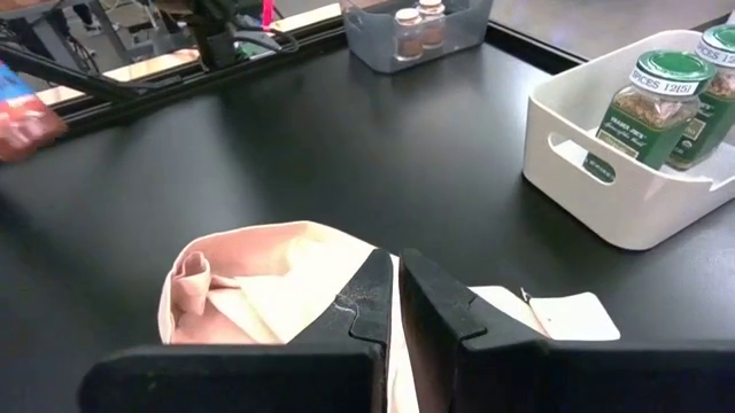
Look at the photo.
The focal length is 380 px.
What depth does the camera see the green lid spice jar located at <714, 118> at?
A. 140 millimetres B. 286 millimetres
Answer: B. 286 millimetres
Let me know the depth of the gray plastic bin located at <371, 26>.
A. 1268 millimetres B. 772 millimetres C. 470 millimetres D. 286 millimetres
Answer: C. 470 millimetres
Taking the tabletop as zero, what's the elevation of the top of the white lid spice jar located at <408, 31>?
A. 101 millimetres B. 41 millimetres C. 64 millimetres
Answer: C. 64 millimetres
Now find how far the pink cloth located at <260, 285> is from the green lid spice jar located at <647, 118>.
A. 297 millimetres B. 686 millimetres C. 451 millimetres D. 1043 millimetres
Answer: A. 297 millimetres
